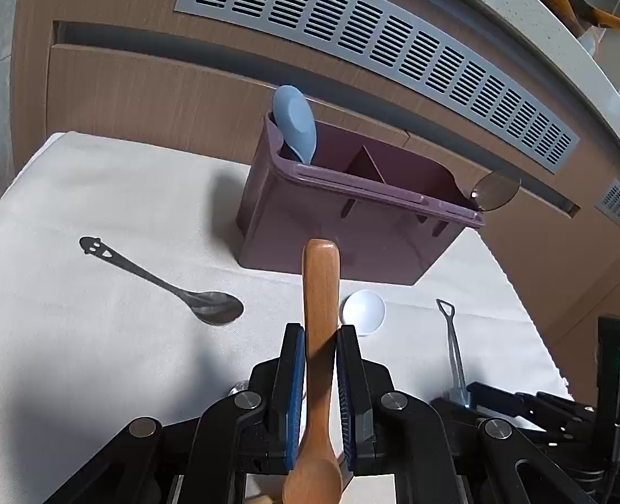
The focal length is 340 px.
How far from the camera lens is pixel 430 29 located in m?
0.29

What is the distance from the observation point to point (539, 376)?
12.08 inches

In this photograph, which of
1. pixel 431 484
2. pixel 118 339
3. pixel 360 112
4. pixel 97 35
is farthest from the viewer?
pixel 360 112

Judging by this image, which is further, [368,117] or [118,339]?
[368,117]

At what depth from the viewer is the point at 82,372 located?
157 mm

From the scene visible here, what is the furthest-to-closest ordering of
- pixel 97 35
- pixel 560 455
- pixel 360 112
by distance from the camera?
pixel 360 112 > pixel 97 35 > pixel 560 455

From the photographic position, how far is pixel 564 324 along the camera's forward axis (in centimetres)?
86.4

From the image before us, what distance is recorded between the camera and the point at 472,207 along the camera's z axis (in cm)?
27.4

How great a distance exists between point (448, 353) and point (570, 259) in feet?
2.00

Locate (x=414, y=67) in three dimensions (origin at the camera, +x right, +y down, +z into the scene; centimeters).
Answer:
(11.4, -20.3, 32.5)

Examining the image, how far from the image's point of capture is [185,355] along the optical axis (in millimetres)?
197

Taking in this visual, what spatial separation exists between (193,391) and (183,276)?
0.09 metres

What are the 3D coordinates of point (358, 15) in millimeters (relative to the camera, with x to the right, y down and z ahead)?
(47, -235, 280)

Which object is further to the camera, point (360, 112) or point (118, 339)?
point (360, 112)

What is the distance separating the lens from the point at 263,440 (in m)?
0.07

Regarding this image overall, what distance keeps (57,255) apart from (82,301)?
4.5cm

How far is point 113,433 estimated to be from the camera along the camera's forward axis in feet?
0.47

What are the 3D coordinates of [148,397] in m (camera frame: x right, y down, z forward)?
(-0.093, 0.083, 0.168)

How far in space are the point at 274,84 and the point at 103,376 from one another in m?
0.32

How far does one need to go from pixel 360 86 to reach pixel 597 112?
38.5cm

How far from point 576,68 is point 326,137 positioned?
0.36 metres

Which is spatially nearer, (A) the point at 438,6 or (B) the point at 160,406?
(B) the point at 160,406

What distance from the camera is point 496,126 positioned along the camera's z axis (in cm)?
38.8
